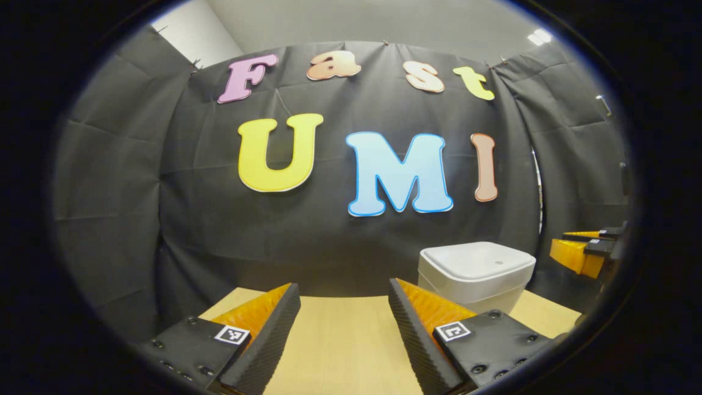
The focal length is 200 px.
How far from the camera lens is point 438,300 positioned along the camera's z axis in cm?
10.6

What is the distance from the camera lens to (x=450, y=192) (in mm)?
645

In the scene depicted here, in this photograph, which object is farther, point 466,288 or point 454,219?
point 454,219

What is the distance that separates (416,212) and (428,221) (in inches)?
2.31

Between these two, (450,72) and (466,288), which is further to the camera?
(450,72)

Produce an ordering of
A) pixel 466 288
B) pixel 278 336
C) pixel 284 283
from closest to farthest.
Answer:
pixel 278 336 < pixel 466 288 < pixel 284 283

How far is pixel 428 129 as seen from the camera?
0.663m

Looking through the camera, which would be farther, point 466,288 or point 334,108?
point 334,108

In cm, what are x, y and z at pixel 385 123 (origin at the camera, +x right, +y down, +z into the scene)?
(13.0, -30.7, 65.7)

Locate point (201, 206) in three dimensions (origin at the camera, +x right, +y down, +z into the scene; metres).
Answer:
(-0.587, 0.040, 0.600)

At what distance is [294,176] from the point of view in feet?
2.041

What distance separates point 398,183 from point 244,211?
546 millimetres

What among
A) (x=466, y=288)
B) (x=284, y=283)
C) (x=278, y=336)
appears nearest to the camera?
(x=278, y=336)

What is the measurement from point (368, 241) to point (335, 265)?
14.9 centimetres

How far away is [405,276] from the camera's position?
2.102 ft

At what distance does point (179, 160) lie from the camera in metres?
0.597

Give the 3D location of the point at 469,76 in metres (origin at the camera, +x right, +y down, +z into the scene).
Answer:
(0.648, -0.728, 0.695)

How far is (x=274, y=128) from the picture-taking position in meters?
0.627

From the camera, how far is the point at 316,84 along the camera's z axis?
0.651 metres

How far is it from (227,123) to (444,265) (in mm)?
879

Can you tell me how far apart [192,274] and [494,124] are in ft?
5.246

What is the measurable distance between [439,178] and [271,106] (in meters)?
0.702

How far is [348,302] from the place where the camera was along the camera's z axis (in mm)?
601
